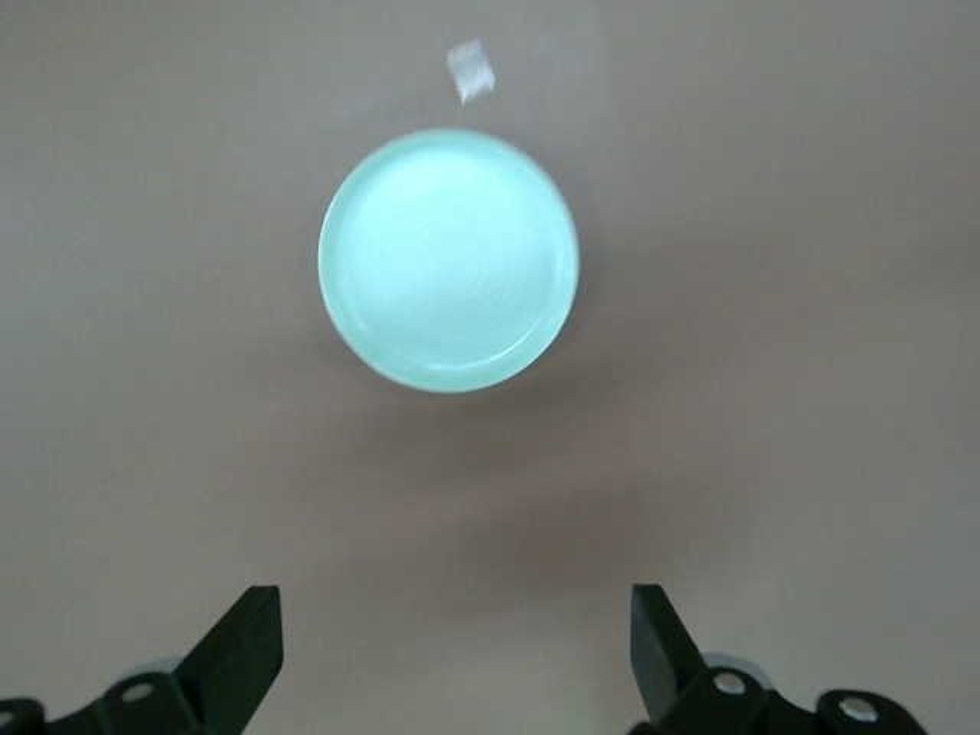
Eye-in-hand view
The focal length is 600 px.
Let me know the depth of the green plate at (449, 262).
A: 24.6 cm
B: 43.1 cm
Answer:
B
My hand camera: how far up or down to the green plate at (449, 262) from my aim?
A: 11.9 cm up
B: 11.9 cm down
Answer:
A
In order to align with the green plate at (449, 262), should the arm translate left or right?
A: right
B: left
Answer:
B
